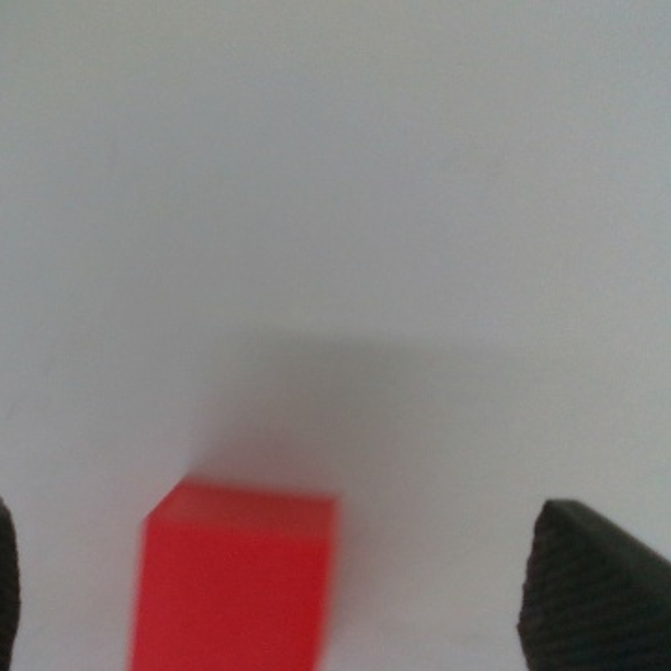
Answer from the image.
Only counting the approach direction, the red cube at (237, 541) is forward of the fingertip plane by 7 cm.
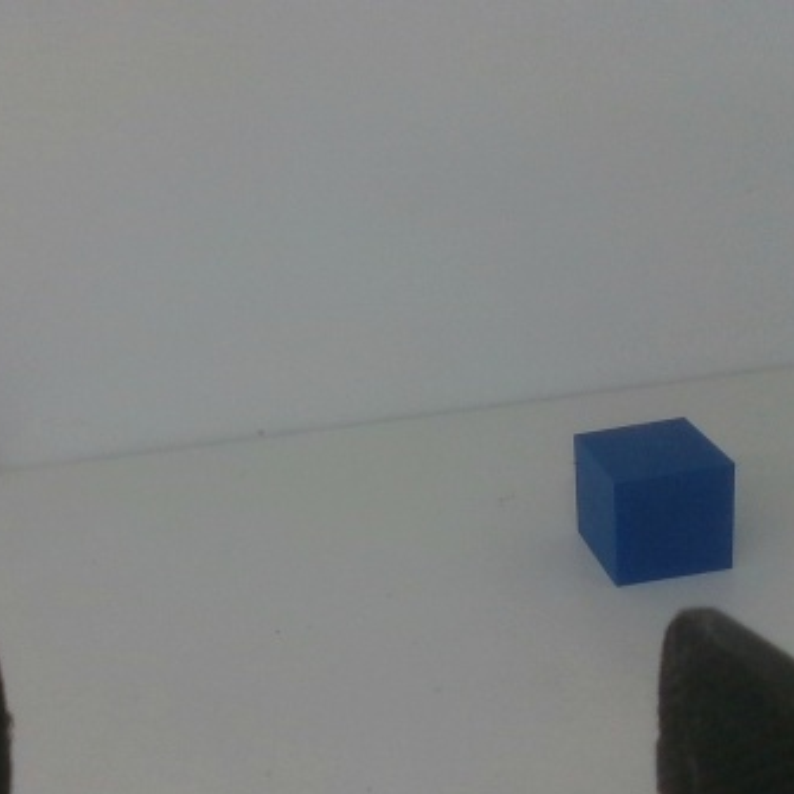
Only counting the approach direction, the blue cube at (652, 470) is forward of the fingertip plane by 29 cm.
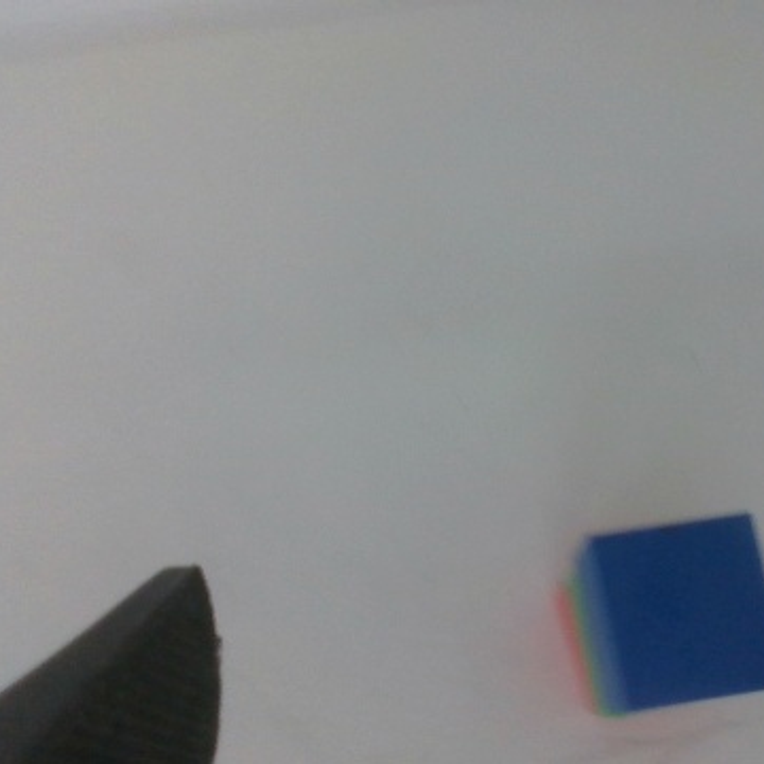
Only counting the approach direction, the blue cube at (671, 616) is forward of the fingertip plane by 13 cm.
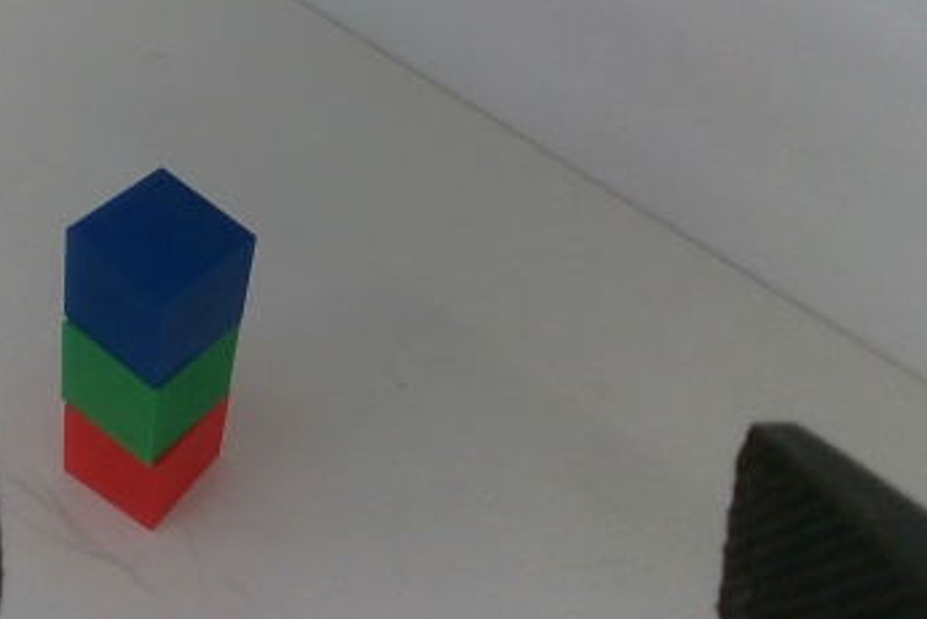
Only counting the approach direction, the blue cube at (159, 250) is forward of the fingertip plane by 29 cm.
